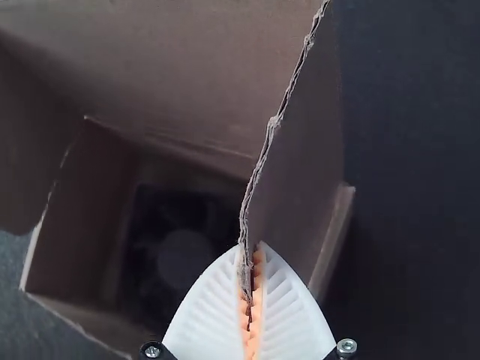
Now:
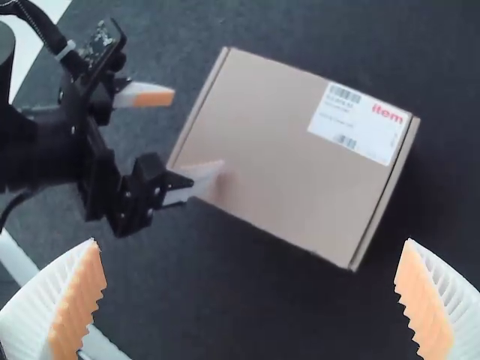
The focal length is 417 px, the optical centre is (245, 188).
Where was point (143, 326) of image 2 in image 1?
out of view
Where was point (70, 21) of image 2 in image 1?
out of view
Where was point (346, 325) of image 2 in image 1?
out of view
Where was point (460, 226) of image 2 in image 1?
[432, 310]
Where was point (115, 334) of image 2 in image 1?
out of view
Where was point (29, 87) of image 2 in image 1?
out of view
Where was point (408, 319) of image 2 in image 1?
out of view
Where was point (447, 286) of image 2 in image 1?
on the gripper
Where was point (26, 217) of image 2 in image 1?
out of view
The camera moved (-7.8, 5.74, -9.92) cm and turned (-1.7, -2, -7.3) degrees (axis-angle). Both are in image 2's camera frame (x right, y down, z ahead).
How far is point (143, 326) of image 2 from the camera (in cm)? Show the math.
Same point in image 1: out of view, so can't triangulate
Estimated depth ~ 42.2 cm
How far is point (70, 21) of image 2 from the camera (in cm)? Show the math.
Same point in image 1: out of view, so can't triangulate
Estimated depth ~ 53.9 cm
